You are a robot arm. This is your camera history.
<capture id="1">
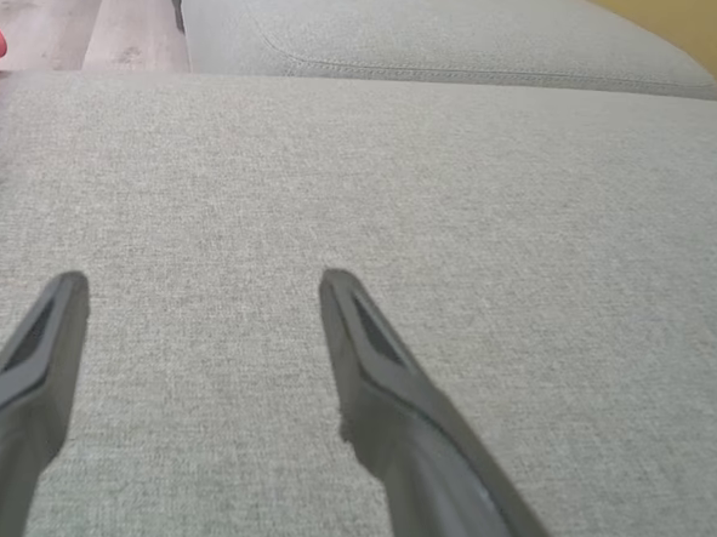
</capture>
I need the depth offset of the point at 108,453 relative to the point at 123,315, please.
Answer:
Roughly -0.036 m
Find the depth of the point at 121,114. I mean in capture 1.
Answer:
Roughly 0.310 m
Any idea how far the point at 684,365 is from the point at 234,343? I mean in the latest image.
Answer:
Roughly 0.154 m
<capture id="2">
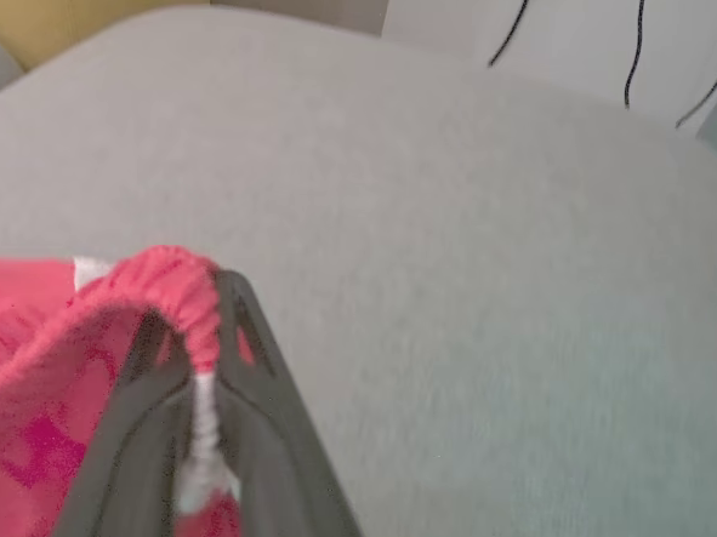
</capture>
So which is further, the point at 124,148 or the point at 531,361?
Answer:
The point at 124,148
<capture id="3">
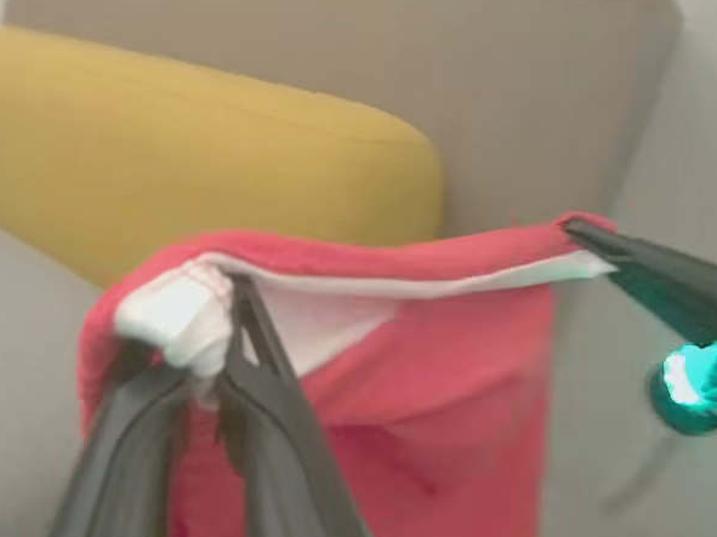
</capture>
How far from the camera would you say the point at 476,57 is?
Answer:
Roughly 0.885 m
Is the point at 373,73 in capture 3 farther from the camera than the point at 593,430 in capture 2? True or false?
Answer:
True
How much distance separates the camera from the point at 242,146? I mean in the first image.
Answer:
Roughly 0.297 m
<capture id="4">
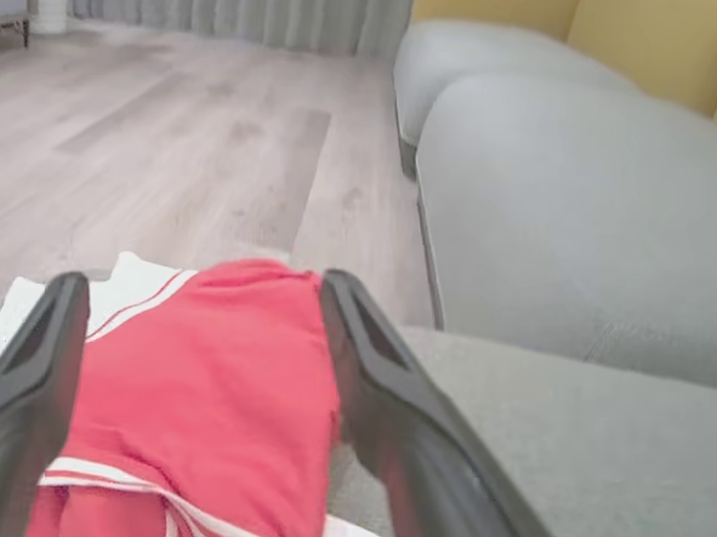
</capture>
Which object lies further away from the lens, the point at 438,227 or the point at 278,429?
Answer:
The point at 438,227
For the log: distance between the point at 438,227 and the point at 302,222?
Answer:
Roughly 0.403 m
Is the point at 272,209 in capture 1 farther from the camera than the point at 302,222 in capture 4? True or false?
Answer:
False
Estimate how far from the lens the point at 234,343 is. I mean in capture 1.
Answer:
Roughly 0.192 m
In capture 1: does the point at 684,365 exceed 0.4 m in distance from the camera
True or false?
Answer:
False
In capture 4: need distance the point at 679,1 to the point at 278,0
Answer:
Roughly 2.249 m
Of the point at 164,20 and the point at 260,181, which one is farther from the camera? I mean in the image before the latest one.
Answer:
The point at 164,20
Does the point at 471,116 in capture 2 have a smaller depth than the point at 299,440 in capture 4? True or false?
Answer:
False
